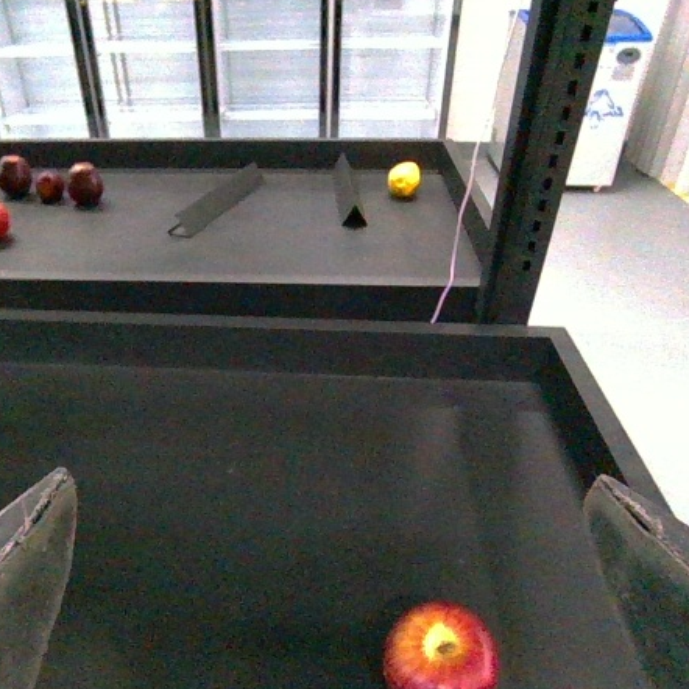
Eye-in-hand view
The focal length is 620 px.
1. I need the distance from the fingertips to the apple located at <440, 652>. (in inches) Reply in plain English.
Approximately 15.1 in.
